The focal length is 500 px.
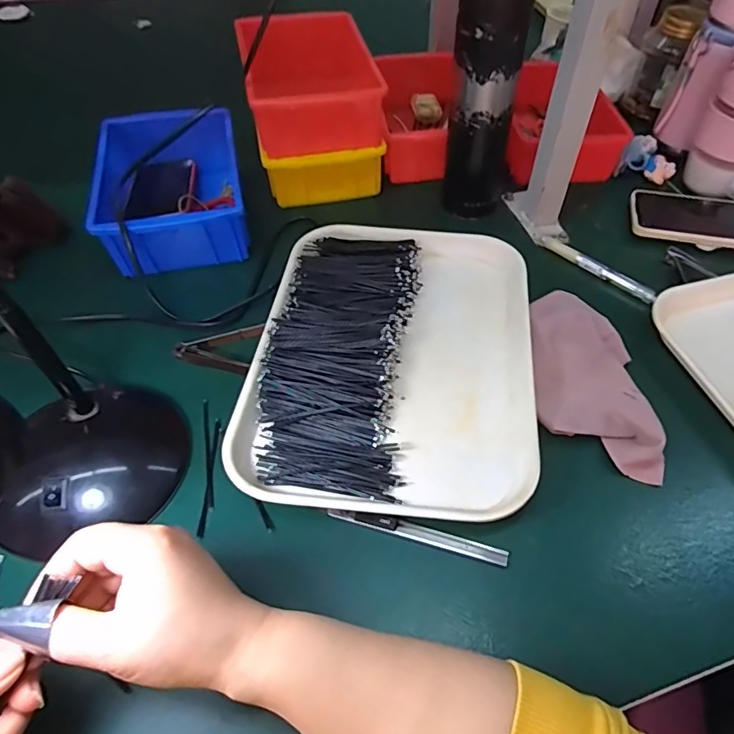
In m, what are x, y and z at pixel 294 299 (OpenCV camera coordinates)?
(-0.063, -0.060, 0.463)

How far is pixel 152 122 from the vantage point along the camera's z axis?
1.922 ft

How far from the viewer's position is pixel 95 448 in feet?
1.29

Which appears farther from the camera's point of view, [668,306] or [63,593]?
[668,306]

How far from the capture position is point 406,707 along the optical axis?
22.8 cm

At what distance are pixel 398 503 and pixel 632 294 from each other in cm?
31.5

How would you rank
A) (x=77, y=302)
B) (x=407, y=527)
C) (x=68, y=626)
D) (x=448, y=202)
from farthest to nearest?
(x=448, y=202) > (x=77, y=302) > (x=407, y=527) > (x=68, y=626)

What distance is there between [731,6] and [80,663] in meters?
0.79

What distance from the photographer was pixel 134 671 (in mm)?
227

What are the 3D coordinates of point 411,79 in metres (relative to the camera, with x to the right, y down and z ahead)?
(0.066, -0.404, 0.719)

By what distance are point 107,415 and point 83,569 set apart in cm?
17.5

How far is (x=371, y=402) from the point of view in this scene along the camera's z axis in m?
0.39

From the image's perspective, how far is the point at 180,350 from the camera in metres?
0.45

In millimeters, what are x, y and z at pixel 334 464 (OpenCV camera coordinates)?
(-23, 73, 376)

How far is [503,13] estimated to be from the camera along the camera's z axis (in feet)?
1.35

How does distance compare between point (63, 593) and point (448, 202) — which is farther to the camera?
point (448, 202)

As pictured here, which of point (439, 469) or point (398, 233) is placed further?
point (398, 233)

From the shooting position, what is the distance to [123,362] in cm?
45.3

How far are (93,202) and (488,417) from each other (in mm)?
405

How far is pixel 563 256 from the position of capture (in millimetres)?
516

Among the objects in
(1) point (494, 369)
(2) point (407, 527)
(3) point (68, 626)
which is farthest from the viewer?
(1) point (494, 369)

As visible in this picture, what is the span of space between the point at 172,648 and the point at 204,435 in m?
0.20

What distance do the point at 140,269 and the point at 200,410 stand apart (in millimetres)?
167
